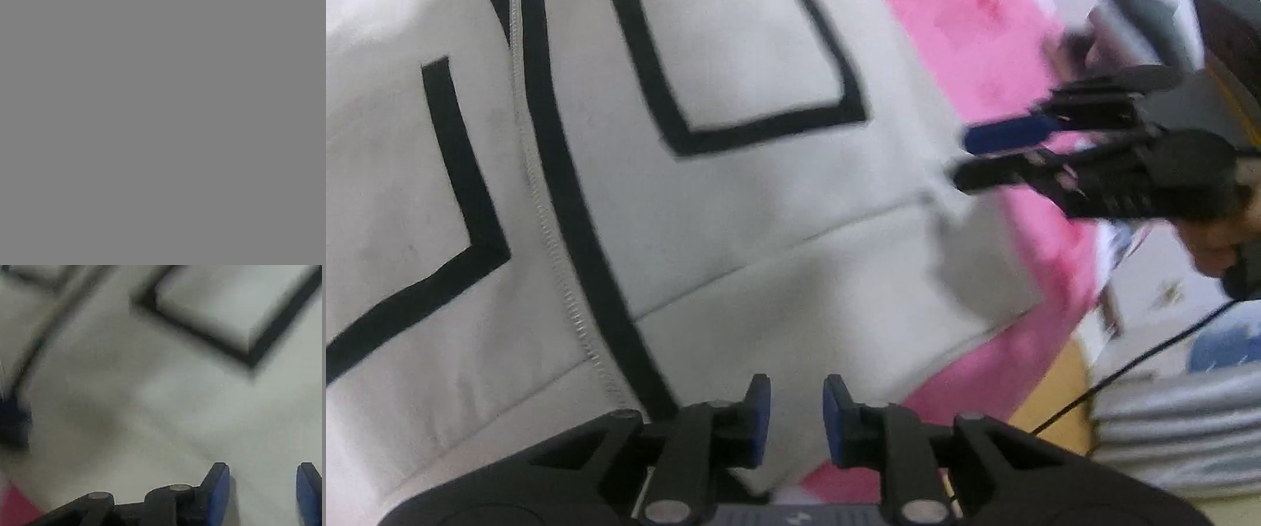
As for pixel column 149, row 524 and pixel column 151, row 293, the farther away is pixel column 151, row 293.
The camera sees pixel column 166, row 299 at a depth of 9.6 in.
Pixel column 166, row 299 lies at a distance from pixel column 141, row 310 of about 0.7 in.
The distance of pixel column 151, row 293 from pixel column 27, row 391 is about 4.4 in.
